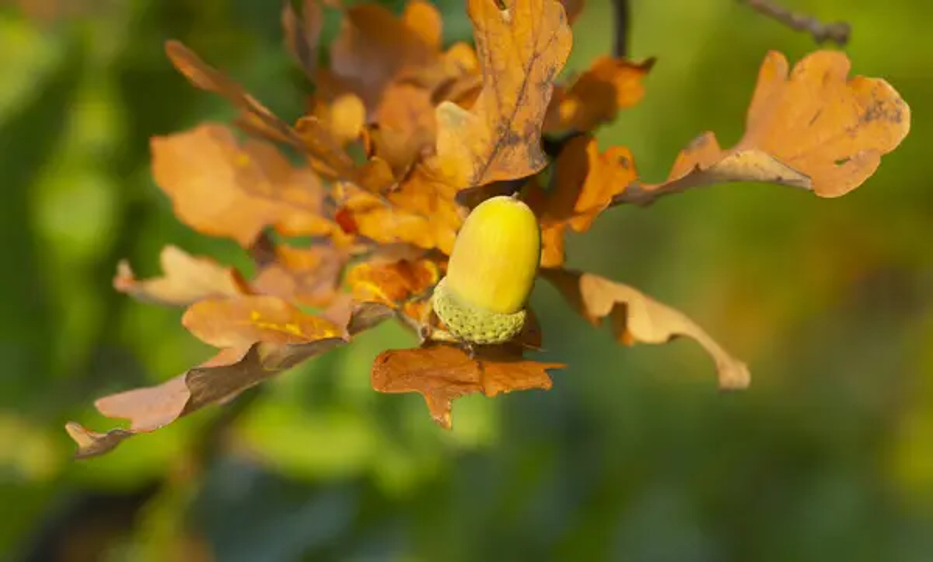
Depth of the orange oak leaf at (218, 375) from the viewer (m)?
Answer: ~0.334m
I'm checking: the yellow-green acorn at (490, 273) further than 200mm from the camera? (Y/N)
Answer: Y
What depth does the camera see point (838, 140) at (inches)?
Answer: ~13.5in
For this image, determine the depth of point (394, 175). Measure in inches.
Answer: ~14.3in
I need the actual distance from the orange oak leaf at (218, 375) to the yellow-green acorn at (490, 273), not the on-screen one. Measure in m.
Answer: ~0.054m
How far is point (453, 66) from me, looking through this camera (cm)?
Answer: ~38.5cm
